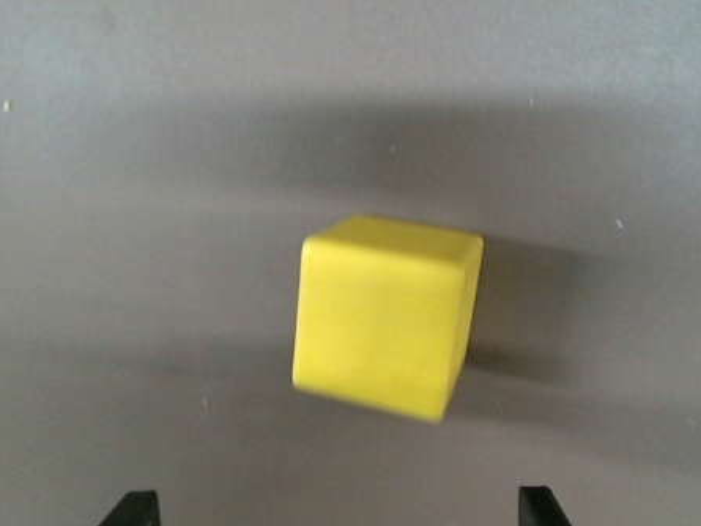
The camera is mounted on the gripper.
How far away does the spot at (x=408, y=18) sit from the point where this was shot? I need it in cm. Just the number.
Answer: 20.9
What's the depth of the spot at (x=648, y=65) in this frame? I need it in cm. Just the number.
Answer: 18.8
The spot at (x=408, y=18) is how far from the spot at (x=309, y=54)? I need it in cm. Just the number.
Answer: 3.8
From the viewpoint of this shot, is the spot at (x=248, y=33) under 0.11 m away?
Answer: no
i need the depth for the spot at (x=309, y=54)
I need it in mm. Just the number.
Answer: 223
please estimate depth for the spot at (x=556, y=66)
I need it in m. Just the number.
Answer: 0.197
